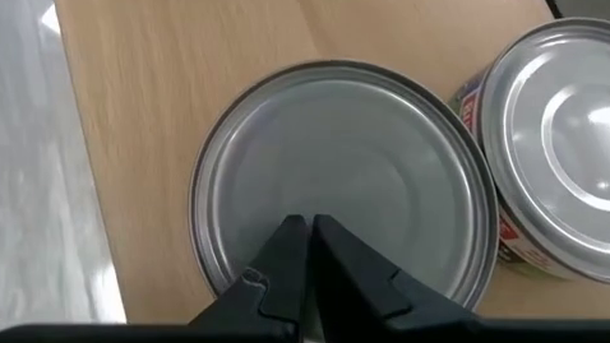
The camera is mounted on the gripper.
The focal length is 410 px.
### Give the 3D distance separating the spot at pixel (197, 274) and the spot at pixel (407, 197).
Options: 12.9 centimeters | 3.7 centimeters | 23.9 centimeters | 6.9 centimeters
6.9 centimeters

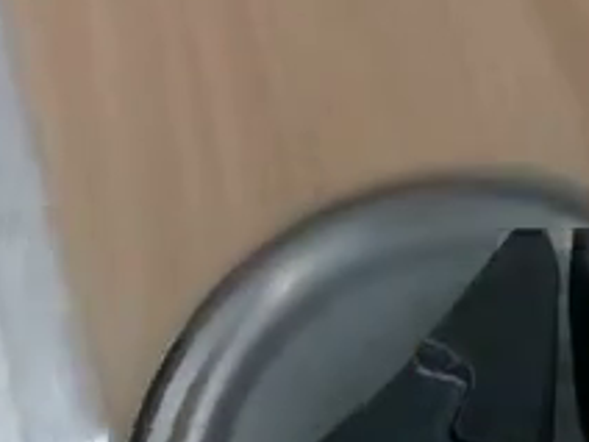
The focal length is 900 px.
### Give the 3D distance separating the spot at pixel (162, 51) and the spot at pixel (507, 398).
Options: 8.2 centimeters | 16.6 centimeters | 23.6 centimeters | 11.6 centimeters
11.6 centimeters

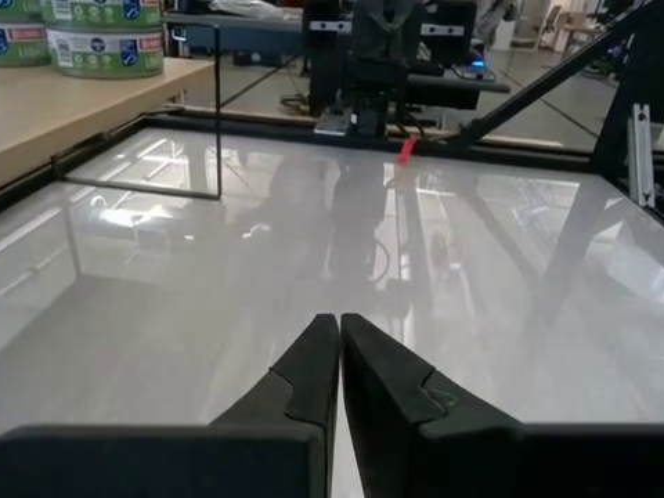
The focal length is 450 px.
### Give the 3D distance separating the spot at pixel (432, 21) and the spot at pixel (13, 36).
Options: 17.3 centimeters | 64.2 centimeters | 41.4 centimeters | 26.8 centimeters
41.4 centimeters

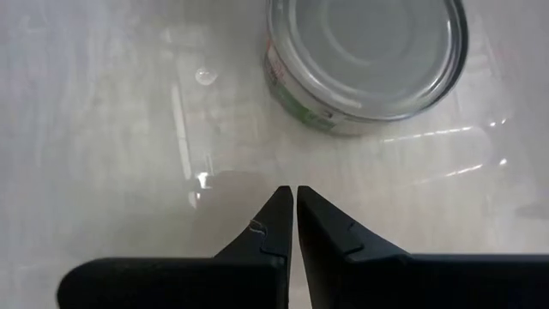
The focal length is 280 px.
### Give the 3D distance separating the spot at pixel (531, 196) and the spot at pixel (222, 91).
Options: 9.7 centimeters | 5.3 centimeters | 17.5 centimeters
17.5 centimeters

